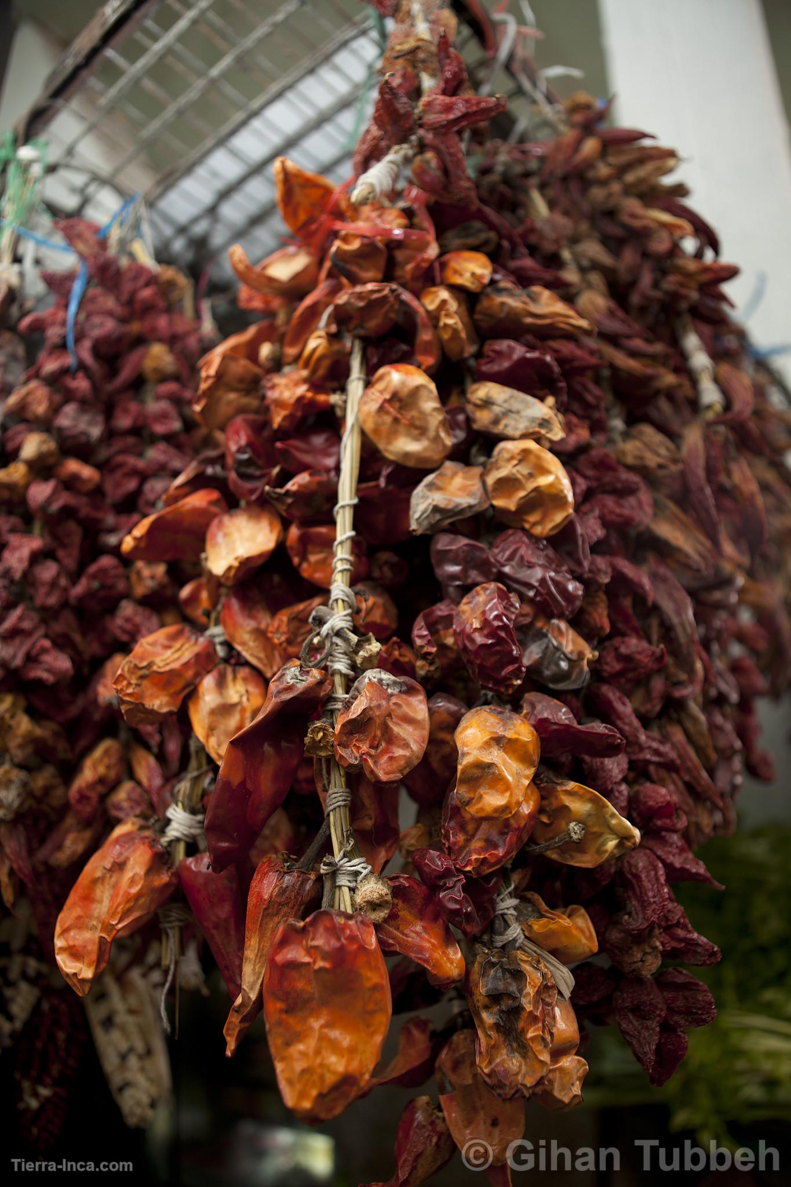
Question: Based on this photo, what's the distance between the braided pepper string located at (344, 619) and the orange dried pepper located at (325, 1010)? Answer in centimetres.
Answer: 14.5 centimeters.

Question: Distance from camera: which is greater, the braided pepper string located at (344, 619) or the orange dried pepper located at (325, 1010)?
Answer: The braided pepper string.

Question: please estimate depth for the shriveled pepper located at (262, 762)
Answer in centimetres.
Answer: 38.7 centimeters.

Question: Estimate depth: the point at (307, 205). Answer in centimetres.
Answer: 52.4 centimeters.

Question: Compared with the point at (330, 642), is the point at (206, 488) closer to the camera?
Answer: No.

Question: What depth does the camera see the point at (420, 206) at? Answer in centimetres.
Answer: 51.3 centimeters.

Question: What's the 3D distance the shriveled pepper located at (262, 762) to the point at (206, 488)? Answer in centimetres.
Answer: 17.7 centimeters.

